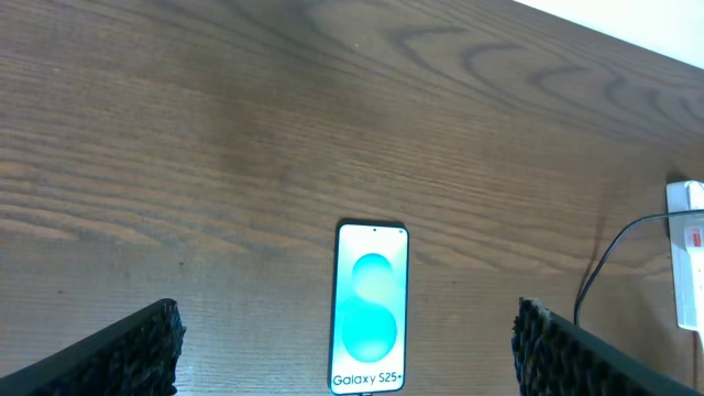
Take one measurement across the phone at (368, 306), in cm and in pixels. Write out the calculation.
Actual span ≈ 7.4 cm
Endpoints: (332, 306), (406, 308)
Span in the image = √((406 − 332)² + (308 − 306)²) = 74 px
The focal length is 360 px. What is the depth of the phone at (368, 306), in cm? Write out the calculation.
Depth = focal length × actual span ÷ span in the image = 360 × 7.4 ÷ 74 = 36.0 cm
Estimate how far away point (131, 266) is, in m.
0.288
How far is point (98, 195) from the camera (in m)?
0.287
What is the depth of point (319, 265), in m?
0.338
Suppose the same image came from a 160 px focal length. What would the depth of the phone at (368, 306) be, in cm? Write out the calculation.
Depth = focal length × actual span ÷ span in the image = 160 × 7.4 ÷ 74 = 16.0 cm
